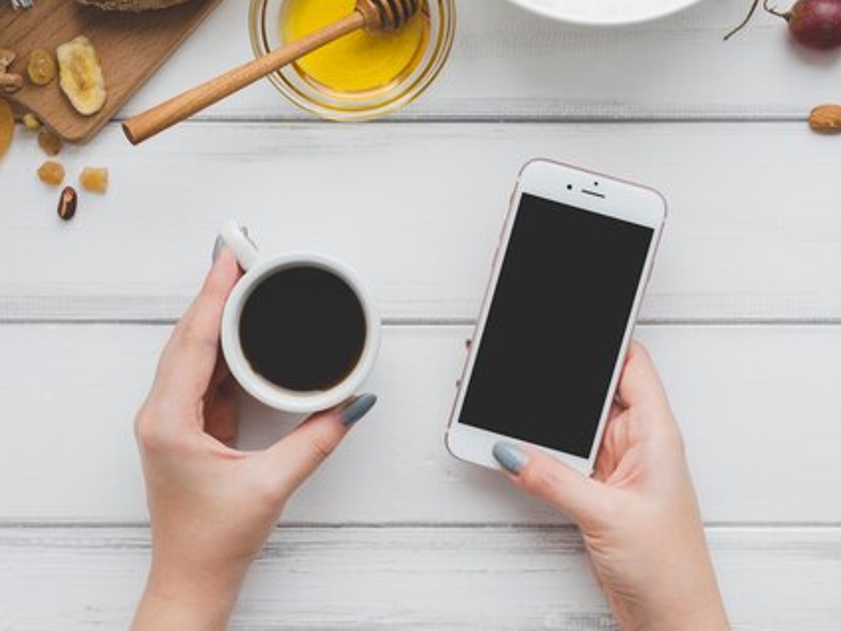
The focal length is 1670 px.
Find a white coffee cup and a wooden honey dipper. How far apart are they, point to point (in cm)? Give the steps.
White coffee cup: pixel (237, 308), depth ≈ 71.5 cm
Wooden honey dipper: pixel (369, 16), depth ≈ 74.6 cm
Gap in the image plane ≈ 14.0 cm
Depth gap = 74.6 - 71.5 = 3.1 cm
Distance = √(gap in the image plane² + depth gap²) = √(14.0² + 3.1²) = 14.3 cm
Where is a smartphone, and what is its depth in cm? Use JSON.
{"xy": [558, 316], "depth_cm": 74.9}
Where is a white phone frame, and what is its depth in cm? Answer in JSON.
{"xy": [584, 199], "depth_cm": 74.8}
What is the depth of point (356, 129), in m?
0.772
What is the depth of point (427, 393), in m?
0.775
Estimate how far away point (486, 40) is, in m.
0.772
